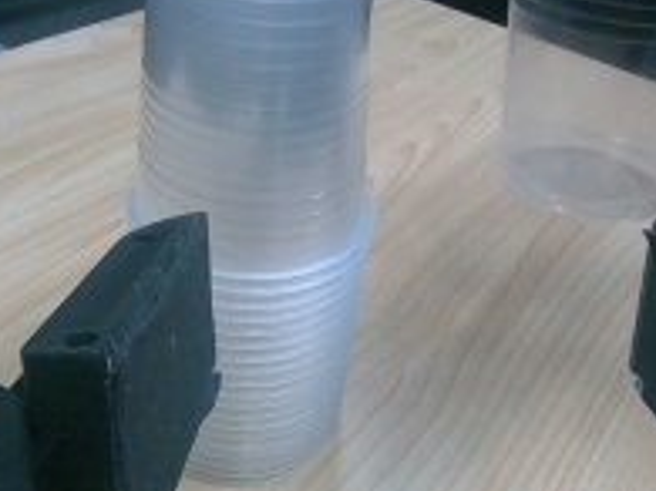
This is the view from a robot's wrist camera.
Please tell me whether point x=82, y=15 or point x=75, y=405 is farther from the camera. point x=82, y=15
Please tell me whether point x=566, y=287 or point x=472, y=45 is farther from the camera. point x=472, y=45
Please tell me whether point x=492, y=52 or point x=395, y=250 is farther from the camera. point x=492, y=52
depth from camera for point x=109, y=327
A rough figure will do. roughly 7 cm
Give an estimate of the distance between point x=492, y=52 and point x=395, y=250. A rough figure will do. roughly 28 cm
